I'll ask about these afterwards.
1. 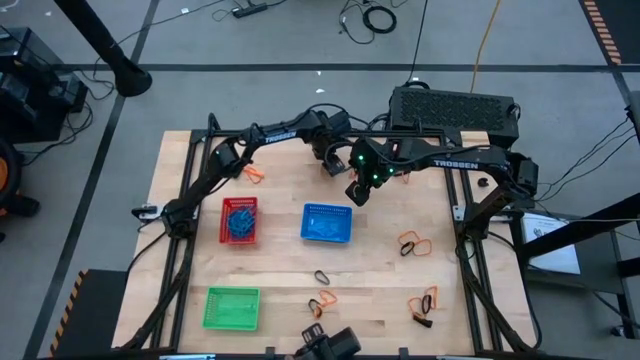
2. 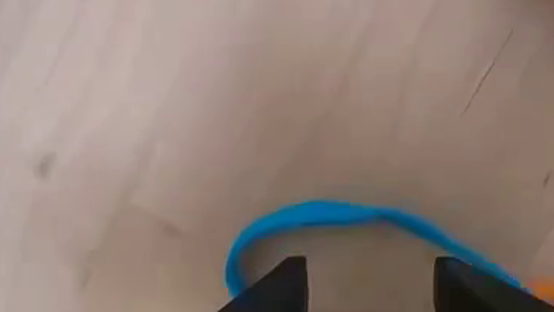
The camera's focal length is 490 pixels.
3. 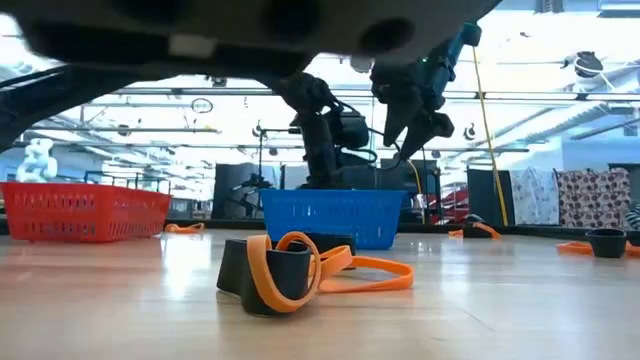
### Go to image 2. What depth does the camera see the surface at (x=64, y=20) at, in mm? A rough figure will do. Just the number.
110

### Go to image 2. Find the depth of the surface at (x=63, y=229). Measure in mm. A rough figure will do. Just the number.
114

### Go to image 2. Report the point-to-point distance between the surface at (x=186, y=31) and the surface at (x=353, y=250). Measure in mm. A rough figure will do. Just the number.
62

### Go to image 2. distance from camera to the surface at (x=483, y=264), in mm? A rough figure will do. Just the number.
115

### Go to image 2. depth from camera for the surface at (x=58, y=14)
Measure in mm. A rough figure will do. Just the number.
110

